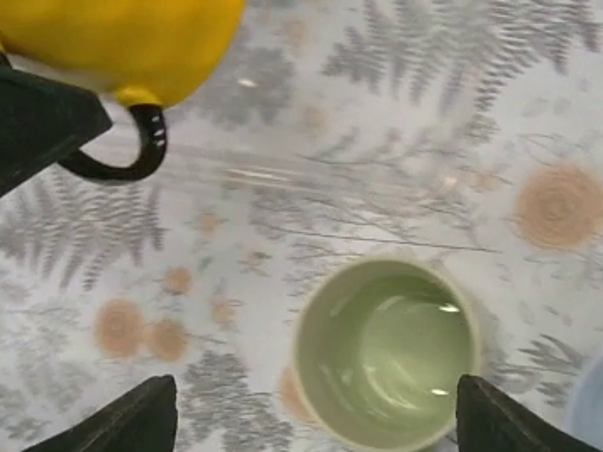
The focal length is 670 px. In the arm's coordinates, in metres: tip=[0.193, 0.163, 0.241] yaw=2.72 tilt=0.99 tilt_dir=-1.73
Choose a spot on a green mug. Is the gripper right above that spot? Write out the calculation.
Green mug: pixel (390, 334)
Spot straight below the gripper: (474, 366)
Error right in the picture ≈ -0.046 m
Error up in the picture ≈ 0.018 m
Picture right, in the arm's axes = (cos(yaw), sin(yaw)) = (cos(2.72), sin(2.72)) = (-0.912, 0.409)
Picture up, in the arm's axes = (-sin(yaw), cos(yaw)) = (-0.409, -0.912)
Move = error right · picture right + error up · picture up = -0.046 · (-0.912, 0.409) + 0.018 · (-0.409, -0.912) = (0.035, -0.035) m
Target = tip + move = (0.193, 0.163) + (0.035, -0.035) = (0.228, 0.128) m
Distance to move = √(0.035² + (-0.035)²) = 0.049 m
Lined up (within 0.02 m)? 0.049 ≥ 0.02, so no
